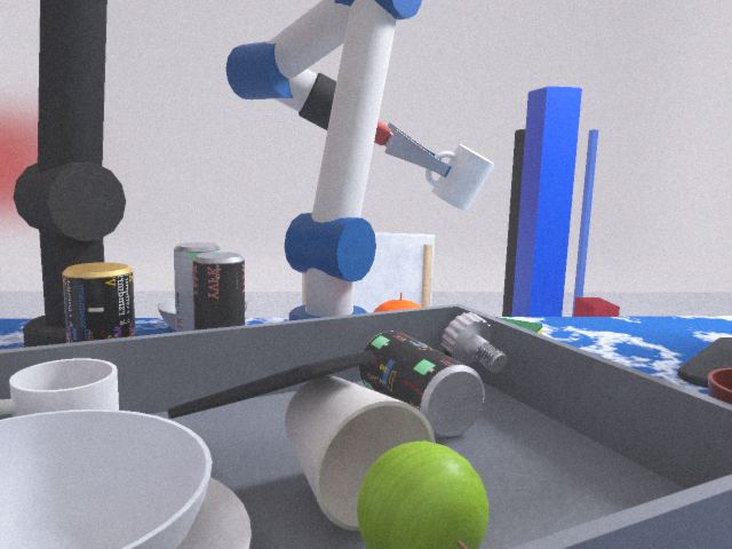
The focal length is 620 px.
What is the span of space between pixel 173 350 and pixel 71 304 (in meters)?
0.13

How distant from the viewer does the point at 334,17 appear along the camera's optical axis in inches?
32.94

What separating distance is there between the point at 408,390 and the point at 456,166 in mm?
557

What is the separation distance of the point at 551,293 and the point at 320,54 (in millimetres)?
1193

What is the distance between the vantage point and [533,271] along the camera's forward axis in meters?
1.82

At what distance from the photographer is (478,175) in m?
1.01

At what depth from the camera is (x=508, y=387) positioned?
0.64 metres

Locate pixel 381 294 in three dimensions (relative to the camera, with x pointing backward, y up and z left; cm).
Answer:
(-201.2, -6.4, -5.0)

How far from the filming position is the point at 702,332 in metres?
0.92

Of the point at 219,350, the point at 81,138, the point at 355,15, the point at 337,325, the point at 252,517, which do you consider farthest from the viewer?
the point at 355,15

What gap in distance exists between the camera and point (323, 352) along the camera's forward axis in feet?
2.11

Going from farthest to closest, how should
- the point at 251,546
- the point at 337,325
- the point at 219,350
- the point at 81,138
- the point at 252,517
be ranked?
the point at 81,138 → the point at 337,325 → the point at 219,350 → the point at 252,517 → the point at 251,546

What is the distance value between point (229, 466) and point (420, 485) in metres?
0.20

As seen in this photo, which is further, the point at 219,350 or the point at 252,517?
the point at 219,350

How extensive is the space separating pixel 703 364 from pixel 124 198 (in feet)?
2.33

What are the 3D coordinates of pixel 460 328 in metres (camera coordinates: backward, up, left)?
(-0.561, -0.049, -0.085)

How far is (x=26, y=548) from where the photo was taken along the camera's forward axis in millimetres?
362

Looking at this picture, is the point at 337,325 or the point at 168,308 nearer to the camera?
the point at 337,325

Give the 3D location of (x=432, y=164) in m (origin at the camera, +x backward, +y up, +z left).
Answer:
(-0.980, 0.173, -0.105)

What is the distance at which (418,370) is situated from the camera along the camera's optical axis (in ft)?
1.77

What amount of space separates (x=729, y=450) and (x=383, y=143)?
66.1 cm

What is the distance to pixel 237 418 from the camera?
56.8 cm
